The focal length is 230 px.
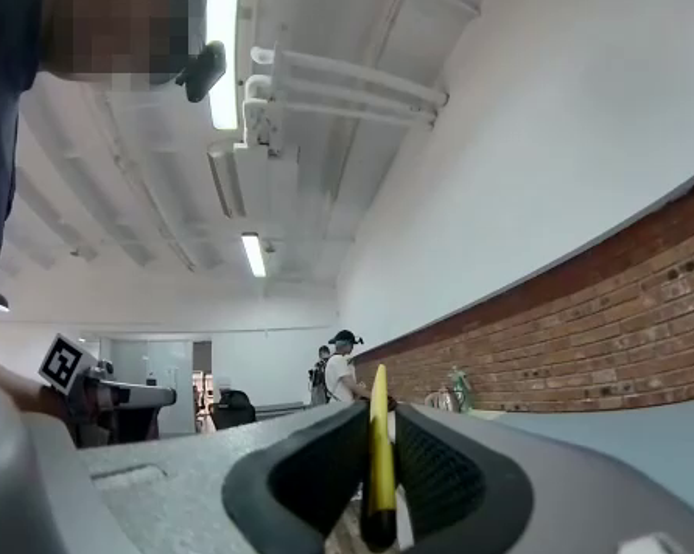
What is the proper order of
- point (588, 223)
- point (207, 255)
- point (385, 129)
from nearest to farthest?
point (588, 223)
point (385, 129)
point (207, 255)

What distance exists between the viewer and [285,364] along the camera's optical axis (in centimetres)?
400.4

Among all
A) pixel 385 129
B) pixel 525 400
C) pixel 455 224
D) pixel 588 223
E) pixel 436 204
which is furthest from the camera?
pixel 385 129

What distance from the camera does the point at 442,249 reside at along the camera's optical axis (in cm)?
145.2

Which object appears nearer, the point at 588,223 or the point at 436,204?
the point at 588,223

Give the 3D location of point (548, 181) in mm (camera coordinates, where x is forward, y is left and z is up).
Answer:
(716, -795, 404)

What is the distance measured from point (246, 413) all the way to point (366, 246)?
7.329 ft

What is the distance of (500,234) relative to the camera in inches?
38.95

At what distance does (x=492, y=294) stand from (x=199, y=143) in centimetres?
286.5

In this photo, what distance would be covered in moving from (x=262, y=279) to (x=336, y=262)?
60.98 inches

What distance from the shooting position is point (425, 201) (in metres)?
1.648

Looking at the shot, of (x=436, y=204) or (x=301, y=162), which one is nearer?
(x=436, y=204)

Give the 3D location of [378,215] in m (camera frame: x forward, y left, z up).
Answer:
(2.549, -0.342, 0.681)

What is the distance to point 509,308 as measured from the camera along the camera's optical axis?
1061 mm

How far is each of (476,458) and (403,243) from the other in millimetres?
2021

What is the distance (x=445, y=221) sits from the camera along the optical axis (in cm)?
141.6

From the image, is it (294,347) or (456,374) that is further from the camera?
(294,347)

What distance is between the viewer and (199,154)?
2.213 m

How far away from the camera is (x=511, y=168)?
898 mm

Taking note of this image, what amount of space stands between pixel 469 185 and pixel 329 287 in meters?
3.742

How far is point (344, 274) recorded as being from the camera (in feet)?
13.644

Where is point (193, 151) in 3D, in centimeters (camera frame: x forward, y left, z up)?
(216.0, 162.6, 130.6)

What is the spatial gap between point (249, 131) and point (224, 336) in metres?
3.596
